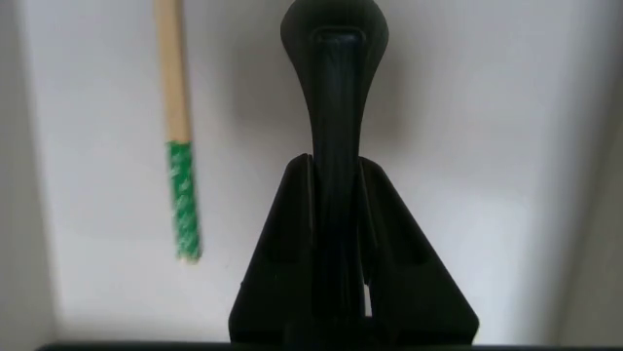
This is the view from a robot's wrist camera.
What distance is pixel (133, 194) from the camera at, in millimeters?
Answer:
Roughly 205 mm.
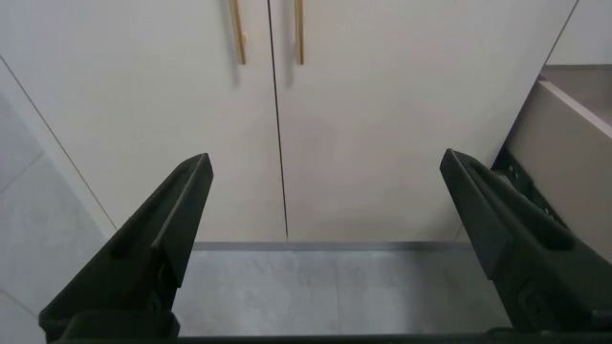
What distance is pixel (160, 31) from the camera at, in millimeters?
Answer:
Roughly 411 mm.
